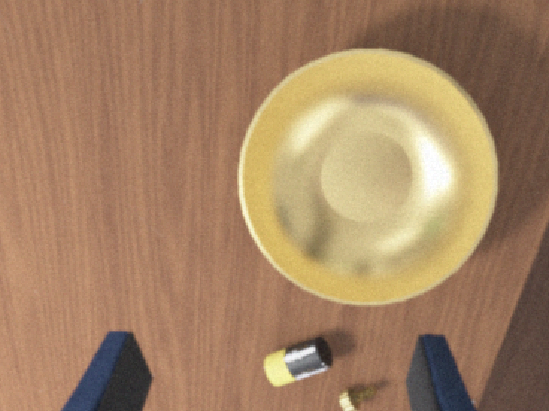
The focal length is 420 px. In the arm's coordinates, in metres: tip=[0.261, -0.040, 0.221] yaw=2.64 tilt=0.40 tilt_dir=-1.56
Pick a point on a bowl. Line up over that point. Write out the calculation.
Bowl: at (367, 176)
Spot straight below the gripper: (362, 182)
Offset right in the image ≈ 0.004 m
Offset up in the image ≈ 0.005 m
Image right, in the arm's axes = (cos(yaw), sin(yaw)) = (cos(2.64), sin(2.64)) = (-0.877, 0.481)
Image up, in the arm's axes = (-sin(yaw), cos(yaw)) = (-0.481, -0.877)
Move = offset right × image right + offset up × image up = 0.004 × (-0.877, 0.481) + 0.005 × (-0.481, -0.877) = (-0.006, -0.002) m
New position = tip + move = (0.261, -0.040) + (-0.006, -0.002) = (0.255, -0.042) m
Distance to move = √((-0.006)² + (-0.002)²) = 0.006 m
Lined up before moving (within 0.02 m)? 0.006 < 0.02, so yes
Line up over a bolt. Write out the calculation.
Bolt: at (352, 398)
Spot straight below the gripper: (362, 182)
Offset right in the image ≈ 0.002 m
Offset up in the image ≈ -0.219 m
Image right, in the arm's axes = (cos(yaw), sin(yaw)) = (cos(2.64), sin(2.64)) = (-0.877, 0.481)
Image up, in the arm's axes = (-sin(yaw), cos(yaw)) = (-0.481, -0.877)
Move = offset right × image right + offset up × image up = 0.002 × (-0.877, 0.481) + (-0.219) × (-0.481, -0.877) = (0.104, 0.193) m
New position = tip + move = (0.261, -0.040) + (0.104, 0.193) = (0.365, 0.153) m
Distance to move = √(0.104² + 0.193²) = 0.219 m
Lined up before moving (within 0.02 m)? 0.219 ≥ 0.02, so no
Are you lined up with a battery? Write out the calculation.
Battery: at (299, 361)
Spot straight below the gripper: (362, 182)
Offset right in the image ≈ -0.050 m
Offset up in the image ≈ -0.170 m
Image right, in the arm's axes = (cos(yaw), sin(yaw)) = (cos(2.64), sin(2.64)) = (-0.877, 0.481)
Image up, in the arm's axes = (-sin(yaw), cos(yaw)) = (-0.481, -0.877)
Move = offset right × image right + offset up × image up = -0.050 × (-0.877, 0.481) + (-0.170) × (-0.481, -0.877) = (0.126, 0.125) m
New position = tip + move = (0.261, -0.040) + (0.126, 0.125) = (0.387, 0.085) m
Distance to move = √(0.126² + 0.125²) = 0.177 m
Lined up (within 0.02 m)? 0.177 ≥ 0.02, so no
